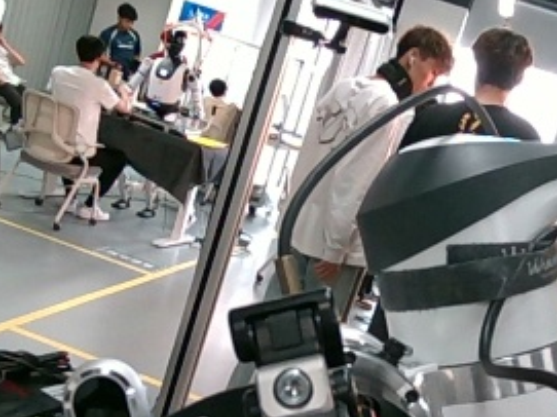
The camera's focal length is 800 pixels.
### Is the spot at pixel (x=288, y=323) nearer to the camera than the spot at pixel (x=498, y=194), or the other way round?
The spot at pixel (x=288, y=323).

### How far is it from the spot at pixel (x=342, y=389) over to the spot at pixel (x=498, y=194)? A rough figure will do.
0.21 m.

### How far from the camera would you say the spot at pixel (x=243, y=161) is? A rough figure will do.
1.23 m.

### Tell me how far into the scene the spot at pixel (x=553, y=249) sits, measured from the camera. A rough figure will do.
0.40 m.

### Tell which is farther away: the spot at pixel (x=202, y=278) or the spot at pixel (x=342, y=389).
The spot at pixel (x=202, y=278).

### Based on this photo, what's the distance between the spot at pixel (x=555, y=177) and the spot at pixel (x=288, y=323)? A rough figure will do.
0.23 m.

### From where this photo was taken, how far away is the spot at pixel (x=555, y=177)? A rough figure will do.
0.40 m.

